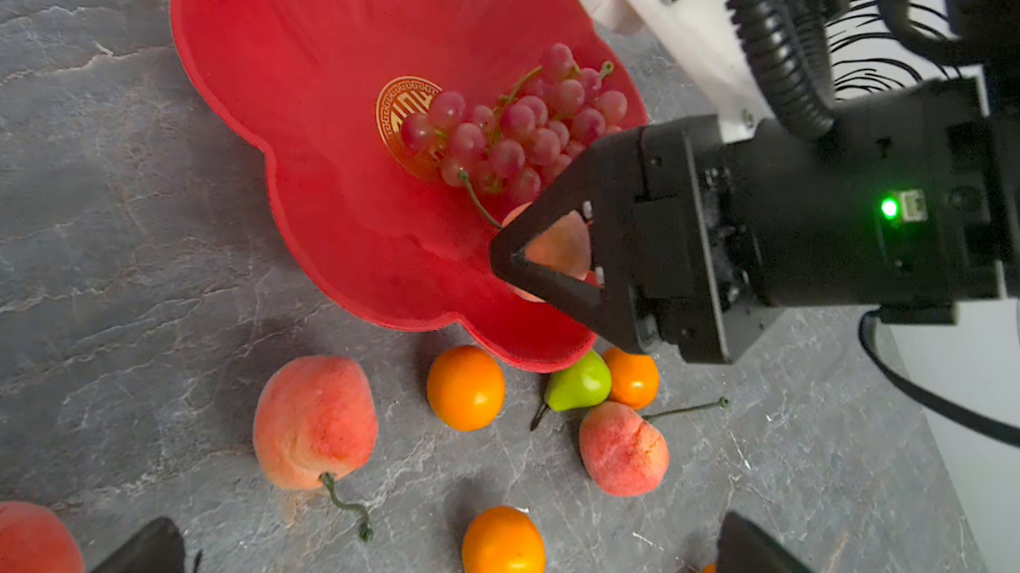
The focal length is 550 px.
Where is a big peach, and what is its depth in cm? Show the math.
Position in the image: (313, 430)
Edges: (253, 434), (374, 408)
Size in pixels = sqrt((374 - 253)^2 + (434 - 408)^2) = 124 px
Physical size ≈ 3.9 cm
Depth = focal length * physical size / size in pixels = 550 * 3.9 / 124 = 17.3 cm
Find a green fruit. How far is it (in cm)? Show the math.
Position in the image: (581, 386)
Edges: (548, 405), (608, 370)
Size in pixels = sqrt((608 - 548)^2 + (405 - 370)^2) = 69 px
Physical size ≈ 3.3 cm
Depth = focal length * physical size / size in pixels = 550 * 3.3 / 69 = 26.3 cm
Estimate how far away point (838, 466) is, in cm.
41.6
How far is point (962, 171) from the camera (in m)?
0.13
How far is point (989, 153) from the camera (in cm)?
12.6
